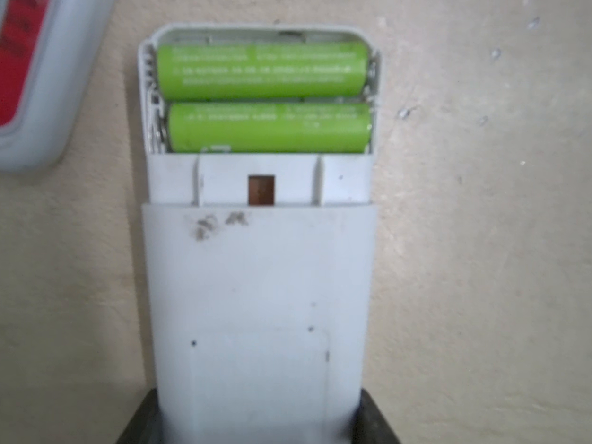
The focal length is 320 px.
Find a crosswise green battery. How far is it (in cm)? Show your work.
Position in the image: (265, 69)
Opposite edges: (157, 73), (367, 69)
Apparent span = √((367 - 157)² + (73 - 69)²) = 210 px
True span ≈ 4.3 cm
Distance = focal length · true span / apparent span = 320 · 4.3 / 210 = 6.6 cm
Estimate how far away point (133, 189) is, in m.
0.084
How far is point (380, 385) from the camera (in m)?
0.100
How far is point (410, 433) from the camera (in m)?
0.104
